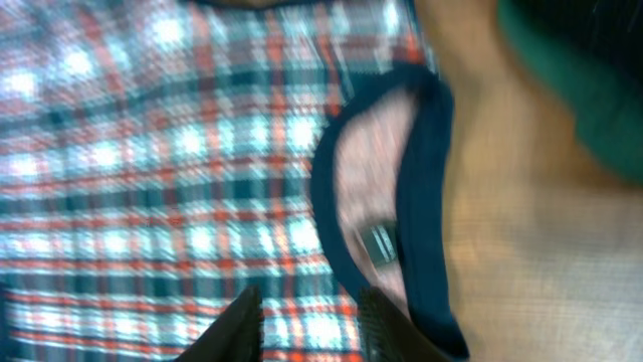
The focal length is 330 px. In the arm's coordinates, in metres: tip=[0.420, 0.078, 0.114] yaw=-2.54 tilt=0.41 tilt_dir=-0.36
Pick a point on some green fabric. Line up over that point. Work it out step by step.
Green fabric: pixel (604, 97)
Going straight down, the gripper lands at: (364, 216)
Gap right in the image ≈ 0.121 m
Gap up in the image ≈ 0.071 m
Image right, in the arm's axes = (cos(yaw), sin(yaw)) = (cos(-2.54), sin(-2.54)) = (-0.824, -0.566)
Image up, in the arm's axes = (-sin(yaw), cos(yaw)) = (0.566, -0.824)
Move = gap right · image right + gap up · image up = 0.121 · (-0.824, -0.566) + 0.071 · (0.566, -0.824) = (-0.060, -0.127) m
New position = tip + move = (0.420, 0.078) + (-0.060, -0.127) = (0.360, -0.049) m
Length of the move = √((-0.060)² + (-0.127)²) = 0.140 m
Lined up before moving (within 0.02 m)? 0.140 ≥ 0.02, so no
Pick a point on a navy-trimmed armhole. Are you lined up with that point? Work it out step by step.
Navy-trimmed armhole: pixel (420, 176)
Going straight down, the gripper lands at: (364, 216)
Gap right in the image ≈ 0.034 m
Gap up in the image ≈ 0.028 m
Image right, in the arm's axes = (cos(yaw), sin(yaw)) = (cos(-2.54), sin(-2.54)) = (-0.824, -0.566)
Image up, in the arm's axes = (-sin(yaw), cos(yaw)) = (0.566, -0.824)
Move = gap right · image right + gap up · image up = 0.034 · (-0.824, -0.566) + 0.028 · (0.566, -0.824) = (-0.012, -0.042) m
New position = tip + move = (0.420, 0.078) + (-0.012, -0.042) = (0.408, 0.036) m
Length of the move = √((-0.012)² + (-0.042)²) = 0.044 m
Lined up (within 0.02 m)? 0.044 ≥ 0.02, so no
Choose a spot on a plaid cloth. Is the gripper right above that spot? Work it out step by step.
Plaid cloth: pixel (171, 96)
Going straight down, the gripper lands at: (364, 216)
Gap right in the image ≈ -0.144 m
Gap up in the image ≈ 0.082 m
Image right, in the arm's axes = (cos(yaw), sin(yaw)) = (cos(-2.54), sin(-2.54)) = (-0.824, -0.566)
Image up, in the arm's axes = (-sin(yaw), cos(yaw)) = (0.566, -0.824)
Move = gap right · image right + gap up · image up = -0.144 · (-0.824, -0.566) + 0.082 · (0.566, -0.824) = (0.165, 0.014) m
New position = tip + move = (0.420, 0.078) + (0.165, 0.014) = (0.585, 0.092) m
Length of the move = √(0.165² + 0.014²) = 0.166 m
Lined up (within 0.02 m)? 0.166 ≥ 0.02, so no
